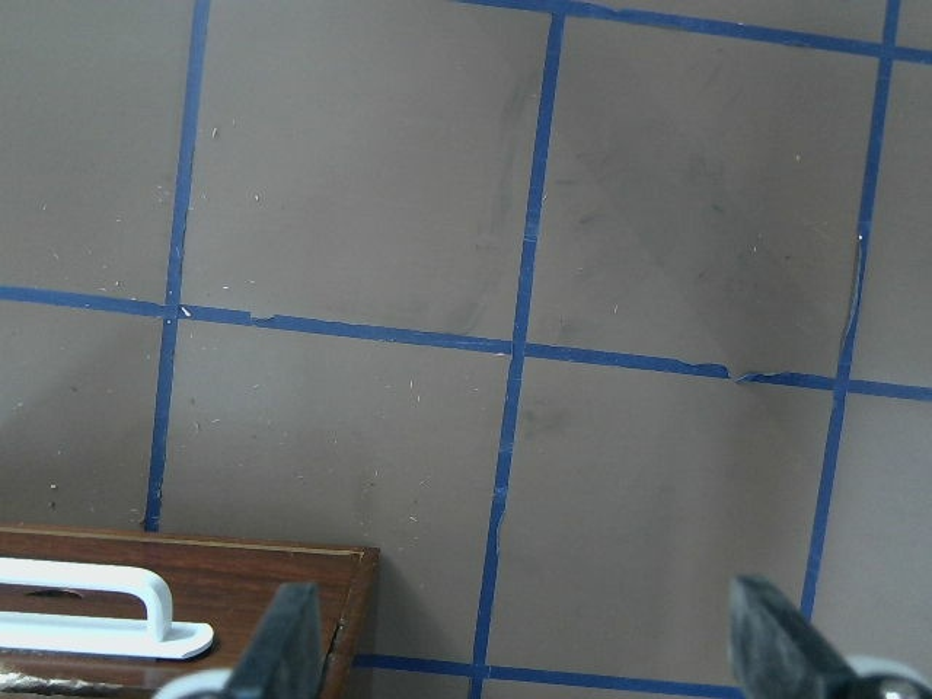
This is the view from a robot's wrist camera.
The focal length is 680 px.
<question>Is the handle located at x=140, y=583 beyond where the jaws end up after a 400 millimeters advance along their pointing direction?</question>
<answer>No.</answer>
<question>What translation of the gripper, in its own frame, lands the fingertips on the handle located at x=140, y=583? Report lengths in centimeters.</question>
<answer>18.7 centimeters left, 8.4 centimeters down and 18.5 centimeters forward.</answer>
